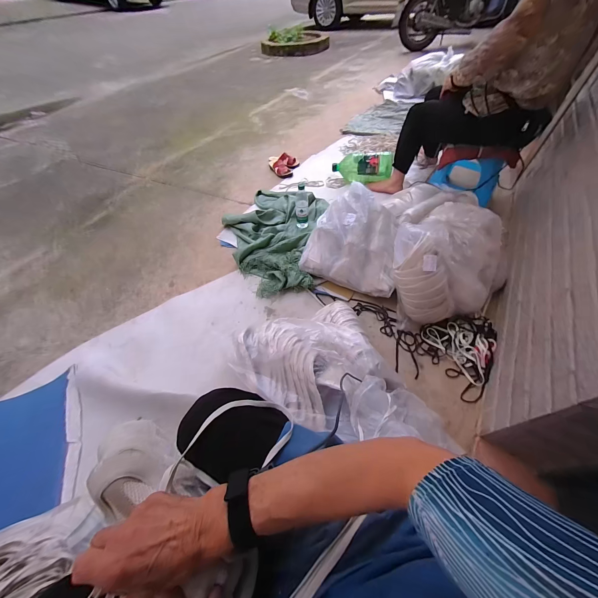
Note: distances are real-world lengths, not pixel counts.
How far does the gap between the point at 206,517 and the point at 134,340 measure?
0.938 metres

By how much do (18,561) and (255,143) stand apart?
240.4cm

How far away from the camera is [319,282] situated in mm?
1115

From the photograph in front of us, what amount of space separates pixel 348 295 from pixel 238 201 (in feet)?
3.103

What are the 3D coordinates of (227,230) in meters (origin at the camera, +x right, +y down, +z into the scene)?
(-0.383, -0.368, 1.397)

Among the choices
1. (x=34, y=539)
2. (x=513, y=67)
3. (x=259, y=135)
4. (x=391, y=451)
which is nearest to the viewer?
(x=391, y=451)

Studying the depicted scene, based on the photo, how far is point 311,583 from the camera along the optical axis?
305 millimetres

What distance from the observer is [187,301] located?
1.115 meters

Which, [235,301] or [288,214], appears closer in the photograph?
[235,301]

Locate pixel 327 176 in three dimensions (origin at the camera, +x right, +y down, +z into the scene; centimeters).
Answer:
(18.1, -78.7, 168.4)

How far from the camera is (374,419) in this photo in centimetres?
64.6

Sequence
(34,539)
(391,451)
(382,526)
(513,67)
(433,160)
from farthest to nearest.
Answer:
(433,160), (513,67), (34,539), (382,526), (391,451)

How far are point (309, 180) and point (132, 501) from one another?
1.706 meters

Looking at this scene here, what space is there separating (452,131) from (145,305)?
1.593 meters

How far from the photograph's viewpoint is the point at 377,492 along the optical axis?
23.1 centimetres

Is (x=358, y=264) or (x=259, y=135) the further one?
(x=259, y=135)

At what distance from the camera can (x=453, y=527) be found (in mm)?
181

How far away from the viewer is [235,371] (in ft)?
2.620

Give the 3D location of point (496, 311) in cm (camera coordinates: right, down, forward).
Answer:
(76.5, 5.0, 101.6)

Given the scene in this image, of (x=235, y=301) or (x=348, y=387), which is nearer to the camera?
(x=348, y=387)

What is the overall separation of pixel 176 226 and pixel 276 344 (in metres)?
1.069

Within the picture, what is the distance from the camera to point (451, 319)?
101.7 centimetres

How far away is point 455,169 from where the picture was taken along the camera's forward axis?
1635 mm
